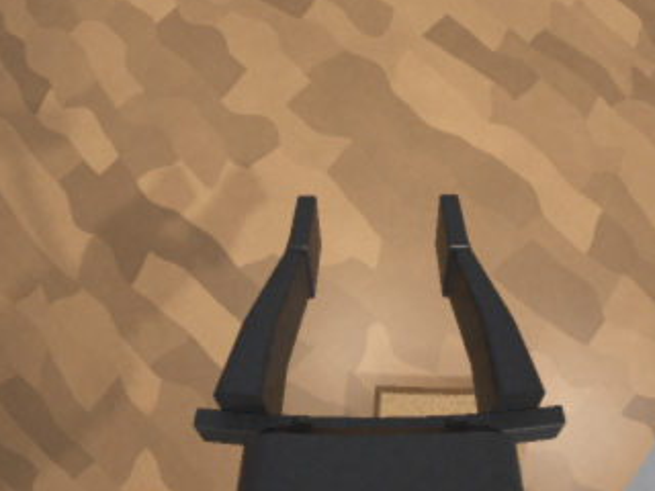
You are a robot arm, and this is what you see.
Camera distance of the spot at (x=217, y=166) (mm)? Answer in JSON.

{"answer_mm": 315}

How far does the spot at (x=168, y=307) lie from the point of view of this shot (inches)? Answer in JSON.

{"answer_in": 11.9}

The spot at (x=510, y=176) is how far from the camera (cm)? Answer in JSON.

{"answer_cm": 31.6}

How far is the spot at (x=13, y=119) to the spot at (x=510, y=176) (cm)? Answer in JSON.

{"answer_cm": 38.6}

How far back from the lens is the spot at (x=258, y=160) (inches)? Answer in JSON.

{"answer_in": 12.4}

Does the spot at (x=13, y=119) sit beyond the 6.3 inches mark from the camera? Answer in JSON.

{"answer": true}

